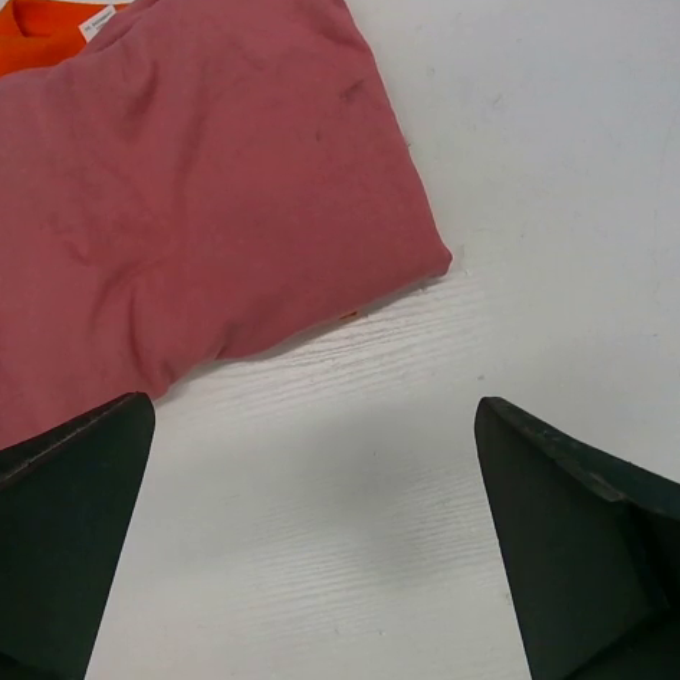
(1) From which side should air be blown at the orange t-shirt at pixel (7, 49) to move it away from the photo's middle, right or left?
Solution: Right
(2) To drag the folded salmon pink t-shirt at pixel (153, 206) away from the centre of the photo, which way should it be pulled, left or right?
Solution: Left
(3) If a printed copy of the photo were rotated by 180 degrees twice, where would the orange t-shirt at pixel (7, 49) be, left or right?
Solution: Left
